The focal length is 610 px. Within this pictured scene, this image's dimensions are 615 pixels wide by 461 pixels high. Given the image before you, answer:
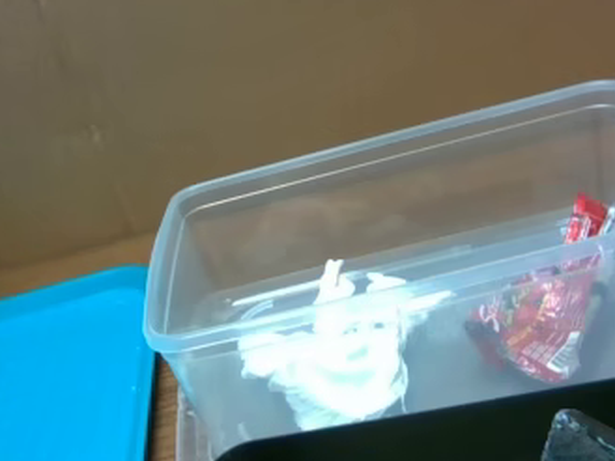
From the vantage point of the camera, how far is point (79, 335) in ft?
1.576

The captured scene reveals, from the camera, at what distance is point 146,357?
43.3 centimetres

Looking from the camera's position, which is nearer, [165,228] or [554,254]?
[554,254]

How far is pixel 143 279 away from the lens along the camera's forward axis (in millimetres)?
526

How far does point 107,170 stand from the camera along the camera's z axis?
0.605 m

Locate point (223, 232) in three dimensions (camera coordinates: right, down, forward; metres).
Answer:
(-0.062, 0.001, 0.438)

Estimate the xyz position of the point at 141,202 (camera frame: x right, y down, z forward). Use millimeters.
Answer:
(-176, -30, 626)

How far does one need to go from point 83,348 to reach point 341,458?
258 millimetres

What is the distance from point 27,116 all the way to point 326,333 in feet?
1.429

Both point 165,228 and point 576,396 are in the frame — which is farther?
point 165,228

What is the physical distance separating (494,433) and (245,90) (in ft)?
1.312

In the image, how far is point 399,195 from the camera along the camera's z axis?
0.445 meters

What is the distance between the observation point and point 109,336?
468 millimetres

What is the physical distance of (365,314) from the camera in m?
0.274

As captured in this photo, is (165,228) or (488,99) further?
(488,99)

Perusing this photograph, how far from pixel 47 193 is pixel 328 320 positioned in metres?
0.445

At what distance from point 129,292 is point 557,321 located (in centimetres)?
35.7

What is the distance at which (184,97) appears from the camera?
579 millimetres

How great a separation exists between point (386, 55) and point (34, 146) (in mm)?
357

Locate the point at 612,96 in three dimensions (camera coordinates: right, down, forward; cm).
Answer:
(19.8, -8.8, 41.5)

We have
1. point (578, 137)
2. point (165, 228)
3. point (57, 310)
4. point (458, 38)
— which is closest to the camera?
point (165, 228)

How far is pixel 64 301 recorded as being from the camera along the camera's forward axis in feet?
1.742

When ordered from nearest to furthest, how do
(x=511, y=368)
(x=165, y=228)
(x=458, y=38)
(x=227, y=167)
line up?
(x=511, y=368) → (x=165, y=228) → (x=458, y=38) → (x=227, y=167)
